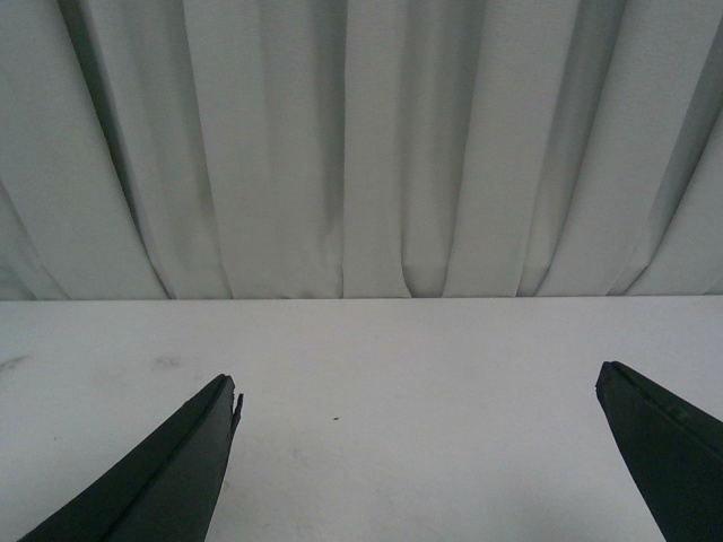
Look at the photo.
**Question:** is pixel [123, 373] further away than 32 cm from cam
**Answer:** Yep.

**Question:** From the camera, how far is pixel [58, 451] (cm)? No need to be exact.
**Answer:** 40 cm.

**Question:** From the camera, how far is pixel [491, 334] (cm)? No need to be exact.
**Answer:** 53 cm.

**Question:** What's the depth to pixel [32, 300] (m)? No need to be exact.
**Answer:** 0.60 m.

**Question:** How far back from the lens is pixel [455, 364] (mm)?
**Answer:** 490 mm.

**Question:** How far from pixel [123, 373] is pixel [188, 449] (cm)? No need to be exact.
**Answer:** 47 cm.

